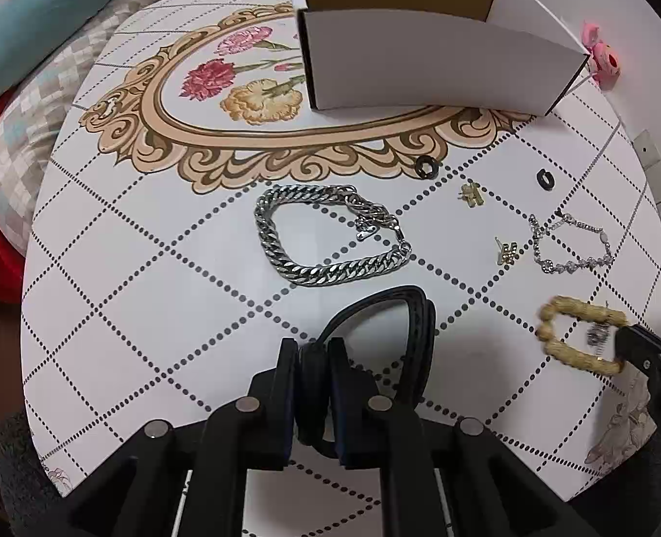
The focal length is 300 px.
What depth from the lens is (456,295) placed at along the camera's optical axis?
5.26 inches

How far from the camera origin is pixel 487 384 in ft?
0.405

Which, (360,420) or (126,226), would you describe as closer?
(360,420)

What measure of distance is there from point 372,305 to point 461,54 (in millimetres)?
138

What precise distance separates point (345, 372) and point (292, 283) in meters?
0.055

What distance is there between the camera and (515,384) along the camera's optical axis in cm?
12.3

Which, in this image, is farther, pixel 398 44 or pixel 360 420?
pixel 398 44

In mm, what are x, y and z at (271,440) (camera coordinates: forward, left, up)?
(65, 14, -44)

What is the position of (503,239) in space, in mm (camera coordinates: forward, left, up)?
(139, -93, 15)

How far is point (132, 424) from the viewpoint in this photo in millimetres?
120

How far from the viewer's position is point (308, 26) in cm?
9.8

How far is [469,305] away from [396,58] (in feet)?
0.419

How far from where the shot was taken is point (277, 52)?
0.174 m

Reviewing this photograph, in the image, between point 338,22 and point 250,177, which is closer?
point 338,22

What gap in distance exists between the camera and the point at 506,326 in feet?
0.425

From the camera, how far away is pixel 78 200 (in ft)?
0.498

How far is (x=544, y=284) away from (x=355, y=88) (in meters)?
0.149

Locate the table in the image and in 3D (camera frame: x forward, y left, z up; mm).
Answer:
(123, 278), at (139, 116, -6)
